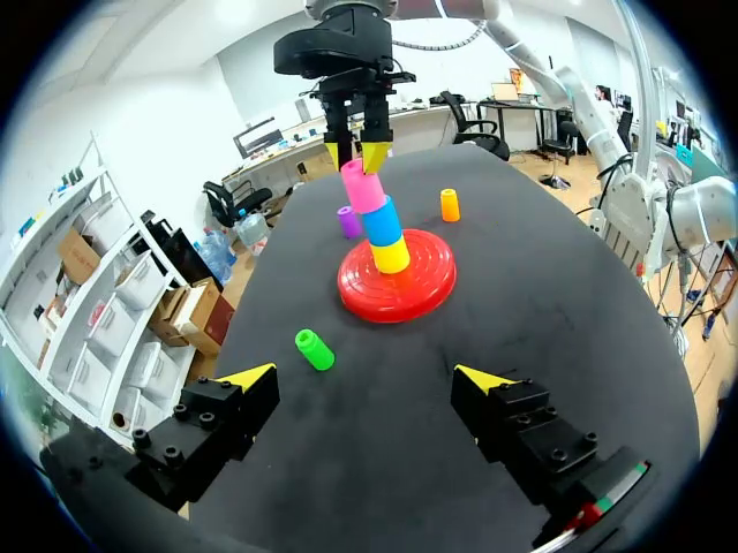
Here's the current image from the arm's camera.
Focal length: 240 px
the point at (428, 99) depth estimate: 7.6 ft
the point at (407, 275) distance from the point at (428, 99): 10.0 ft
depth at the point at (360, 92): 0.6 ft
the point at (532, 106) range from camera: 5.6 ft
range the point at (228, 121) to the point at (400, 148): 8.3 ft
